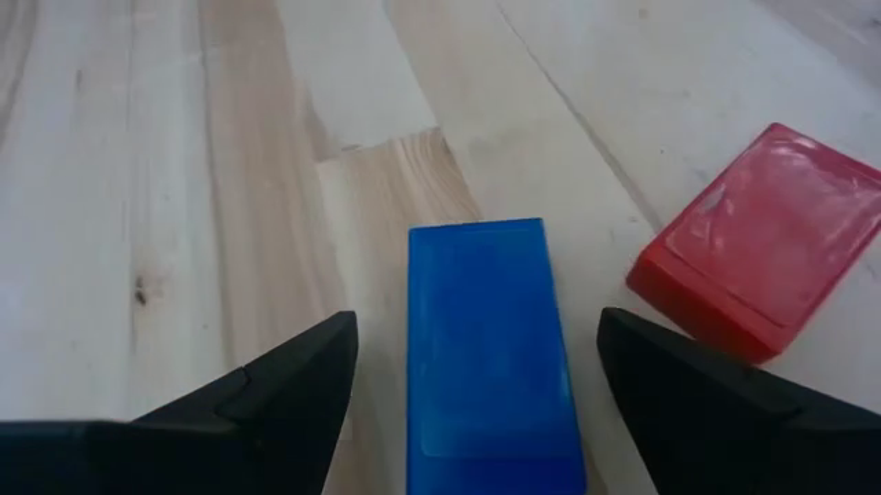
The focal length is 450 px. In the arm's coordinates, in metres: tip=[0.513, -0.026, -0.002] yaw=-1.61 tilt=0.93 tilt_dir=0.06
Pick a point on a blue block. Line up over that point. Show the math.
Blue block: pixel (493, 442)
Going straight down, the gripper lands at: (484, 329)
Gap right in the image ≈ 0.000 m
Gap up in the image ≈ -0.027 m
Image right, in the arm's axes = (cos(yaw), sin(yaw)) = (cos(-1.61), sin(-1.61)) = (-0.039, -0.999)
Image up, in the arm's axes = (-sin(yaw), cos(yaw)) = (0.999, -0.039)
Move = gap right × image right + gap up × image up = 0.000 × (-0.039, -0.999) + (-0.027) × (0.999, -0.039) = (-0.027, 0.001) m
New position = tip + move = (0.513, -0.026) + (-0.027, 0.001) = (0.486, -0.025) m
Length of the move = √((-0.027)² + 0.001²) = 0.027 m
Already lined up (within 0.02 m)? 0.027 ≥ 0.02, so no
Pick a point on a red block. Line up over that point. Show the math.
Red block: pixel (738, 270)
Going straight down, the gripper lands at: (484, 329)
Gap right in the image ≈ 0.058 m
Gap up in the image ≈ 0.008 m
Image right, in the arm's axes = (cos(yaw), sin(yaw)) = (cos(-1.61), sin(-1.61)) = (-0.039, -0.999)
Image up, in the arm's axes = (-sin(yaw), cos(yaw)) = (0.999, -0.039)
Move = gap right × image right + gap up × image up = 0.058 × (-0.039, -0.999) + 0.008 × (0.999, -0.039) = (0.006, -0.058) m
New position = tip + move = (0.513, -0.026) + (0.006, -0.058) = (0.519, -0.084) m
Length of the move = √(0.006² + (-0.058)²) = 0.058 m
Already lined up (within 0.02 m)? 0.058 ≥ 0.02, so no
